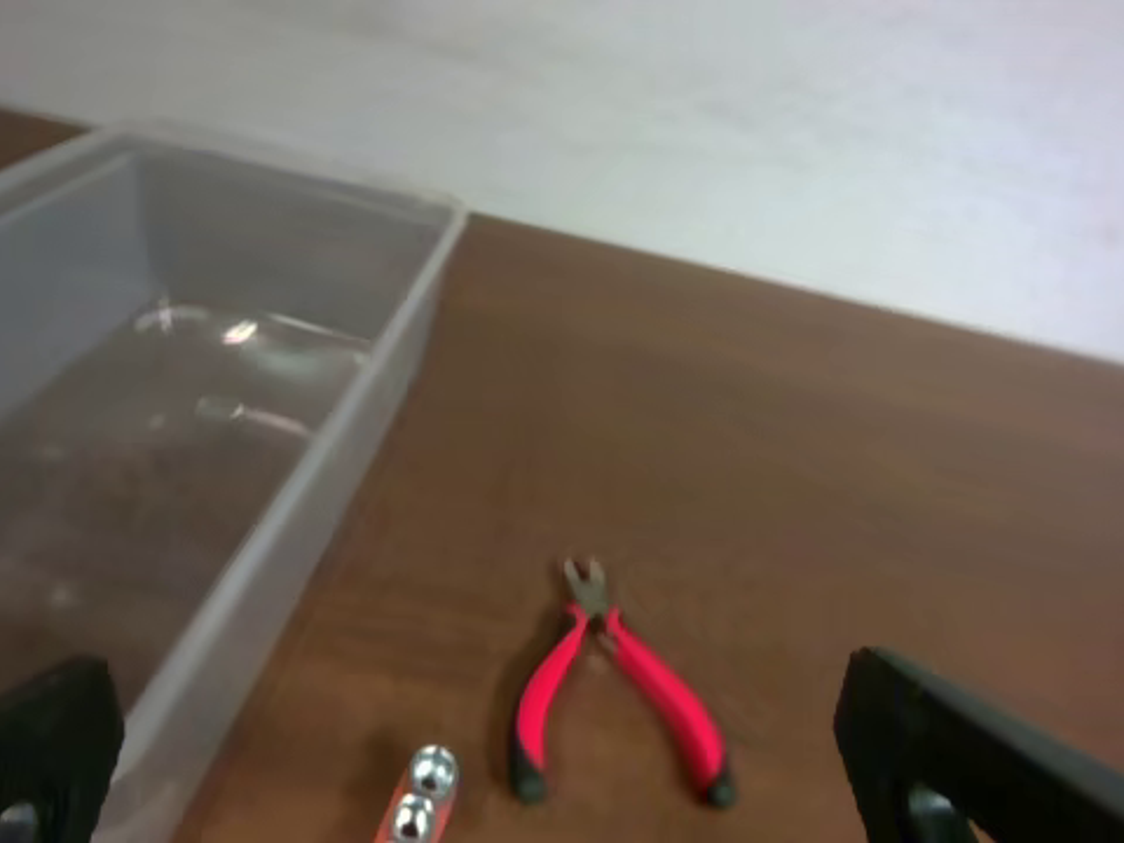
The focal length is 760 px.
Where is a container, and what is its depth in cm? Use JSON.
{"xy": [73, 378], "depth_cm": 37.9}
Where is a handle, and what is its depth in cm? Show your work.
Location: (698, 736)
Endpoints: (613, 609), (733, 799)
Apparent size = √((733 - 613)² + (799 - 609)²) = 225 px
Real size ≈ 8.1 cm
Distance = focal length · real size / apparent size = 760 · 8.1 / 225 = 27.4 cm
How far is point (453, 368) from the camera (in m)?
0.446
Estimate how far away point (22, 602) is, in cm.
27.9
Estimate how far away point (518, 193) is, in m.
0.614
